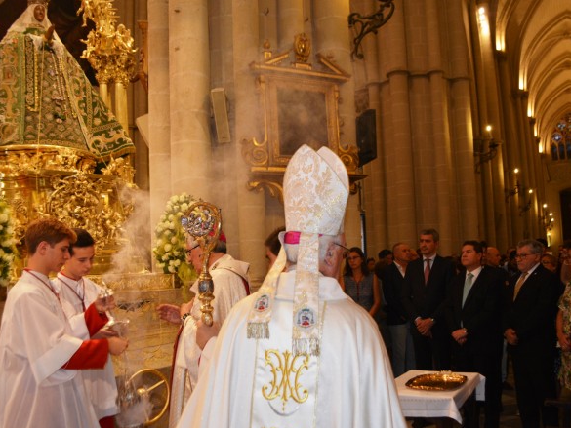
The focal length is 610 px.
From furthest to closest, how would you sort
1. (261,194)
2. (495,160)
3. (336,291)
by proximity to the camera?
1. (495,160)
2. (261,194)
3. (336,291)

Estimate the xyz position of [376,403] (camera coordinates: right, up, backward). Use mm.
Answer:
(324, -676, -2155)

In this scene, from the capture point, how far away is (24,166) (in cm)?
572

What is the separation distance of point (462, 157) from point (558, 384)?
8868 mm

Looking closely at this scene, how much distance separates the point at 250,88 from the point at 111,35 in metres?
1.72

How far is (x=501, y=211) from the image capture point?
64.1ft

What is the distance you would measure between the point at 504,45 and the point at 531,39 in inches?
312

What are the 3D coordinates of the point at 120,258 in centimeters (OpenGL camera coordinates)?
(-164, -45, -610)

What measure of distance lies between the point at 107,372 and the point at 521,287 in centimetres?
366

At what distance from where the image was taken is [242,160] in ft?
21.9

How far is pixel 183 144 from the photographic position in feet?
21.4

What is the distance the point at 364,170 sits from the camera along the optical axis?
43.1 feet

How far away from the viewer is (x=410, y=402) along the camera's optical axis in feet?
12.5

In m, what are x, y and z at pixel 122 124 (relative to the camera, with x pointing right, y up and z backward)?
(-1.89, 1.04, -7.10)

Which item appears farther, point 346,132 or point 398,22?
point 398,22

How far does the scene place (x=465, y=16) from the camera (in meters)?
17.1

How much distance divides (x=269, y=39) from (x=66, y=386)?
16.7 ft

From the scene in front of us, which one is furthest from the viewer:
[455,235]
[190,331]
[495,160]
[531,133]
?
[531,133]

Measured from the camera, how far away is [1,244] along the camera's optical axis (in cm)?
423

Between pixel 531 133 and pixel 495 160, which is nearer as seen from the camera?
pixel 495 160

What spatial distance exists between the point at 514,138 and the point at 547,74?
17.0 metres

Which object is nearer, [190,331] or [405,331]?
[190,331]

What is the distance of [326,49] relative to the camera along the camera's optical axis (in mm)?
7367
